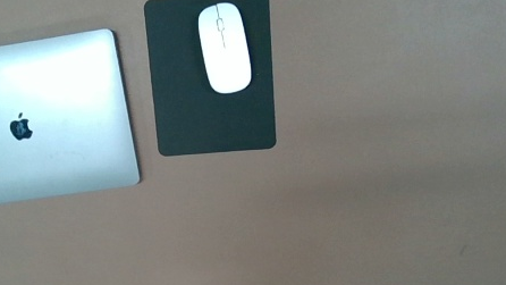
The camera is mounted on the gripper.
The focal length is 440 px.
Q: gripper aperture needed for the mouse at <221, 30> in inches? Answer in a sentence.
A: I'd say 2.3in.
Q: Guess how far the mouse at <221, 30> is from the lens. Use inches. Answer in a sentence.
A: It's roughly 22.2in from the lens.
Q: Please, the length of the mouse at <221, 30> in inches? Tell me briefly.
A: Around 4.5in long.
